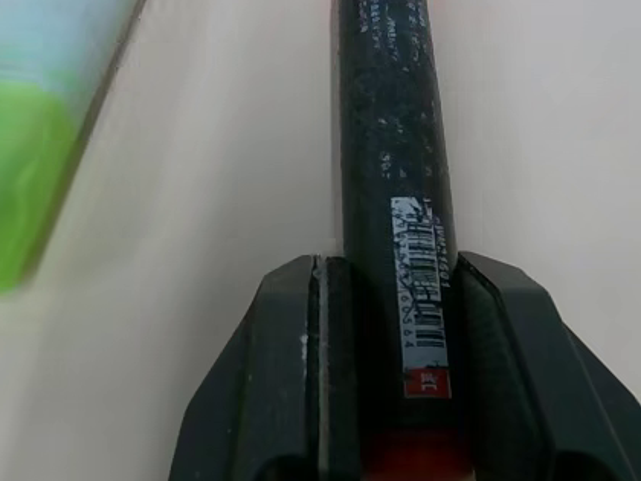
Question: Checking: how far is the highlighter at pixel <17, 153> from my camera right now?
Answer: About 9.0 cm

Question: Distance, the red marker at pixel <392, 139> to the highlighter at pixel <17, 153>?
Answer: About 5.7 cm

Question: Tell me the distance from the viewpoint to the spot at <225, 374>.
Answer: About 6.7 cm

Question: i need the depth for the spot at <74, 237>
Answer: About 10.4 cm

Question: How far does the spot at <205, 6> sit from the spot at <426, 374>?
Answer: About 9.7 cm

